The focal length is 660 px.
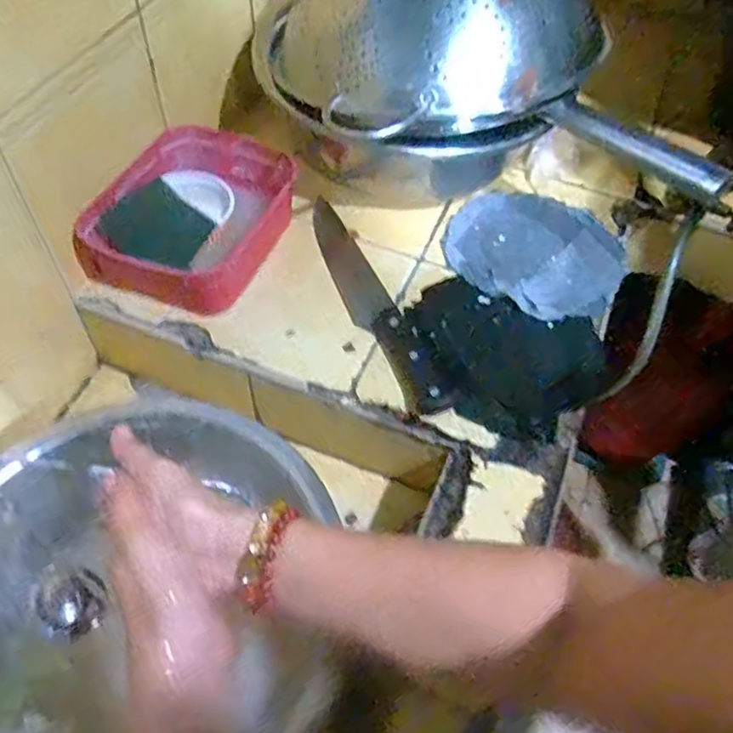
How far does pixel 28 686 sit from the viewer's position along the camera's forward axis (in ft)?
1.62

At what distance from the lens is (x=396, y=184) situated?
0.71 m

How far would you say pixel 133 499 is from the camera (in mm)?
364

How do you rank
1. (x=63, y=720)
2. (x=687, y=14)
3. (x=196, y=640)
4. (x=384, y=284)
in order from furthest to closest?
(x=687, y=14), (x=384, y=284), (x=63, y=720), (x=196, y=640)

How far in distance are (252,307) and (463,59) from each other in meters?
0.35

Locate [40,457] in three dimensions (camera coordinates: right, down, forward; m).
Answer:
(-0.272, 0.076, 0.549)

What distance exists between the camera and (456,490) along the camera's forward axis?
0.55m

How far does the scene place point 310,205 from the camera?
2.376 ft

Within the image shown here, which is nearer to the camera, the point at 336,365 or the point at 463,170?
the point at 336,365

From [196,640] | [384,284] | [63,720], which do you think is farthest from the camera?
[384,284]

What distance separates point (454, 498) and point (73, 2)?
50.5cm

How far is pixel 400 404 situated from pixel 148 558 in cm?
29.8

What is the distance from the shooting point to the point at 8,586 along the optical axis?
512 millimetres

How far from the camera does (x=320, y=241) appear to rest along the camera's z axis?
2.290 ft

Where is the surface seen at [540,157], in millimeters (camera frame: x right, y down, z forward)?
(201, -241, 759)

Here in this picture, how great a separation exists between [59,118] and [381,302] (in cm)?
32.4

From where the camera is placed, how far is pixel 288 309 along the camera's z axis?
65.2 cm

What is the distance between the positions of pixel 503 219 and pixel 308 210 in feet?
0.71

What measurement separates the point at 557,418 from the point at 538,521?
0.10 metres

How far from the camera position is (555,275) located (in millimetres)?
681

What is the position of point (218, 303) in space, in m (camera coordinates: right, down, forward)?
(-0.145, -0.061, 0.643)

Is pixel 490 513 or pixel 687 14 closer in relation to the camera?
pixel 490 513

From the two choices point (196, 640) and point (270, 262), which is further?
point (270, 262)
